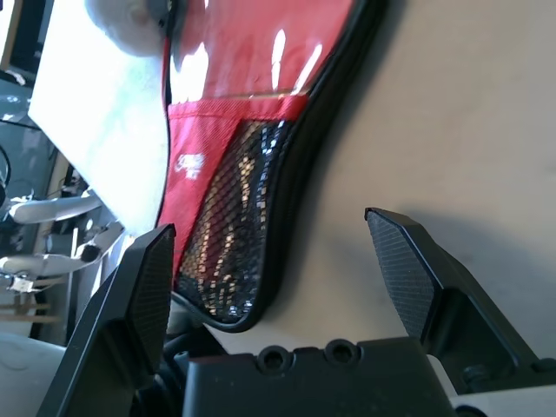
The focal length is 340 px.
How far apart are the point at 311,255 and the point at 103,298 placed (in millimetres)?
114

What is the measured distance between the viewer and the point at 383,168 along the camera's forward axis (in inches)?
6.13

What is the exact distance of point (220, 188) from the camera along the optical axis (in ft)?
0.685

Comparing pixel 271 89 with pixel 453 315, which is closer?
pixel 453 315

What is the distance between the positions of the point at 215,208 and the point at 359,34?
0.124 m

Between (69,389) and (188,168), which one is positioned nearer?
(69,389)

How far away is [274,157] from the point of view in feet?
0.581

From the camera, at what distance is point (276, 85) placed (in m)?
0.186

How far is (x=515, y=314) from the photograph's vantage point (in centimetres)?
11.3

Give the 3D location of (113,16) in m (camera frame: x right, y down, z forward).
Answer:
(-0.134, -0.163, 0.283)

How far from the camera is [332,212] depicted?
174 millimetres

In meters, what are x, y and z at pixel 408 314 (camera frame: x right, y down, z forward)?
(0.041, 0.031, 0.100)

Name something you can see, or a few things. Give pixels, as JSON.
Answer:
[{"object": "case", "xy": [253, 52]}]

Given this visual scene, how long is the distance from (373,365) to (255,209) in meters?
0.132

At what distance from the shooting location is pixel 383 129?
158 mm

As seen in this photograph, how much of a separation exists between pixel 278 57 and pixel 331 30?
3.6 centimetres

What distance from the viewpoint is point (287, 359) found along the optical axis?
0.208ft

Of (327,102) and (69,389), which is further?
(327,102)
